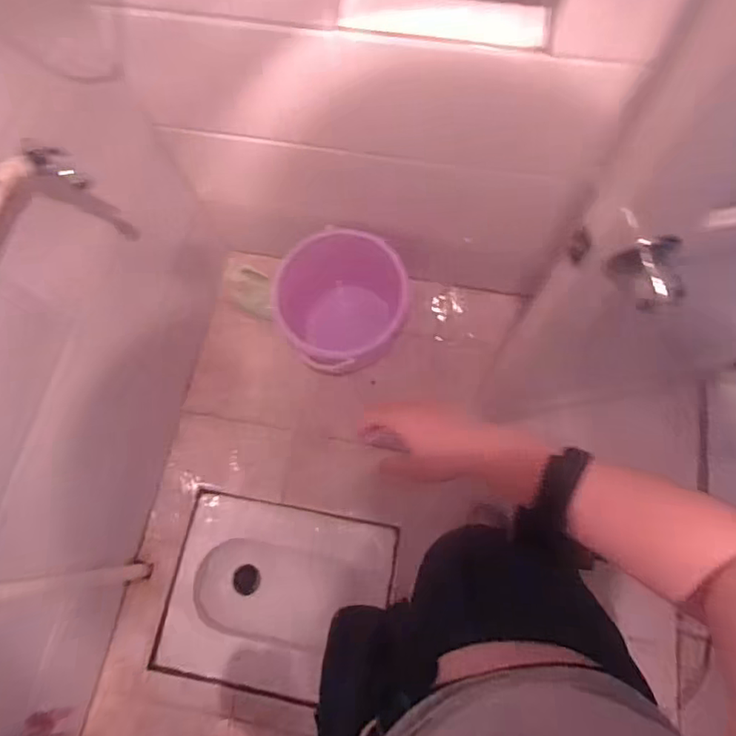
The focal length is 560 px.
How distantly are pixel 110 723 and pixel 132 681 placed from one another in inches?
3.37

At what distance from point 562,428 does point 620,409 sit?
6.67 inches

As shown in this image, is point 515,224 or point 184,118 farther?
point 515,224

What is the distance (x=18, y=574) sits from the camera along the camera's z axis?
3.470 feet

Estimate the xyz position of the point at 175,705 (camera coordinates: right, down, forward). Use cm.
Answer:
(-46.6, 81.2, 148.7)

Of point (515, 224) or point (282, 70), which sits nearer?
point (282, 70)

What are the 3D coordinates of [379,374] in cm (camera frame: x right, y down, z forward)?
(3.6, 1.2, 159.9)

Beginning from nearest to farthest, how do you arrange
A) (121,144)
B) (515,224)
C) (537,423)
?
(121,144)
(515,224)
(537,423)

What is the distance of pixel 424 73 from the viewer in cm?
118.9

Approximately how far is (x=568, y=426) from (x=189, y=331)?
3.609 ft

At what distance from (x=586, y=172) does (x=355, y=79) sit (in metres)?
0.561

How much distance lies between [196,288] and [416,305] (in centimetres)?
62.7

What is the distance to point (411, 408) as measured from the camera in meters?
1.609

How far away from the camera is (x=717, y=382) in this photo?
149.7cm

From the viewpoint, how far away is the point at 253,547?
165.0cm

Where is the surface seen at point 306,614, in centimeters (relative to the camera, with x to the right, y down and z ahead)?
(-16.3, 65.4, 161.2)

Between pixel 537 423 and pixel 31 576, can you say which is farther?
pixel 537 423

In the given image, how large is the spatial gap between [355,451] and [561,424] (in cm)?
57.6

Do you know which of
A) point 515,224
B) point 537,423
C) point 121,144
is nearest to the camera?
point 121,144

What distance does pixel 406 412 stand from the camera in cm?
161.0

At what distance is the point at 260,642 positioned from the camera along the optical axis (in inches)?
62.09

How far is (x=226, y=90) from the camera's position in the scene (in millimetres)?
1107

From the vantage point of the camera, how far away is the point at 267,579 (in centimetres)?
164.1
